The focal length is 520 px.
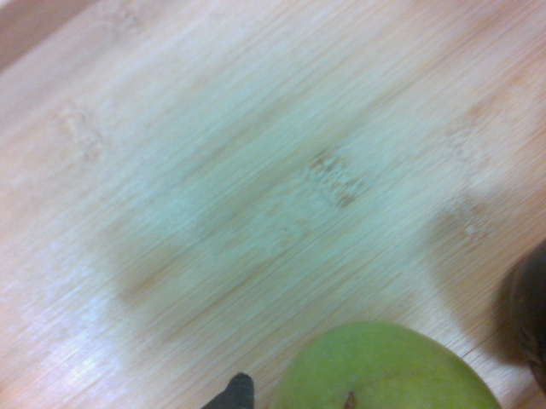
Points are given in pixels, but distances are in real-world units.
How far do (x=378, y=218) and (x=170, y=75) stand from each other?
0.073 m

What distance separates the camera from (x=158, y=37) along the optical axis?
0.145m

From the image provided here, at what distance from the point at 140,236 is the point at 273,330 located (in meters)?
0.047

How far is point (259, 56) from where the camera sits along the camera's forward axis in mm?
149

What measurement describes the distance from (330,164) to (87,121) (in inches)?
2.72

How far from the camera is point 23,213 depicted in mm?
140

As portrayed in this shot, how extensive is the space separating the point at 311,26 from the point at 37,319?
11.2 cm

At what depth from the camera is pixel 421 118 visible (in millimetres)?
156

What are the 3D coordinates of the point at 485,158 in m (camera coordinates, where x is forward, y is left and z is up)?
(0.159, -0.064, 0.013)

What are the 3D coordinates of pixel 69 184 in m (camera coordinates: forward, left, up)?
(0.142, 0.056, 0.004)

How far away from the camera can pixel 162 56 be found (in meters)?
0.145

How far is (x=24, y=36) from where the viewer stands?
0.139 metres

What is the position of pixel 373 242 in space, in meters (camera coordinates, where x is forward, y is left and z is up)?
(0.155, -0.030, -0.013)

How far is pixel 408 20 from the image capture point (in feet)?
0.509

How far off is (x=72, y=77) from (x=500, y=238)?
0.134 m

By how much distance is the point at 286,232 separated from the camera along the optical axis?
151mm

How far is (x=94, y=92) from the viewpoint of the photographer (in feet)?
0.467
